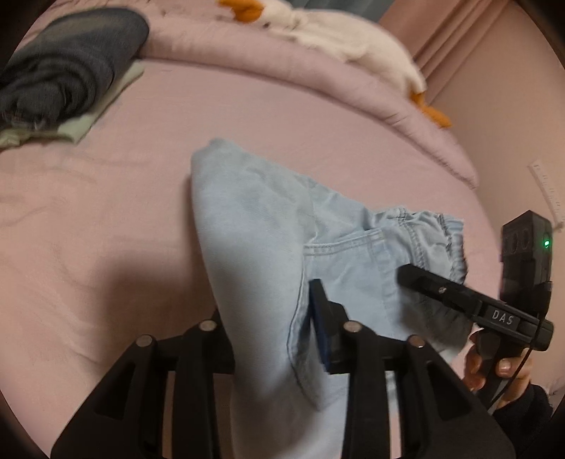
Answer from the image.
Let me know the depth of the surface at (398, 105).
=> ~40.8 cm.
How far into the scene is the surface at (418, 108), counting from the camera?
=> ~57.1 cm.
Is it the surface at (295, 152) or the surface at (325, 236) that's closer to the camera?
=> The surface at (325, 236).
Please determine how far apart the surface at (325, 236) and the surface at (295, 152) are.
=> ~11.8 cm.
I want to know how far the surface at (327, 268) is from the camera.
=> ~14.6 cm.
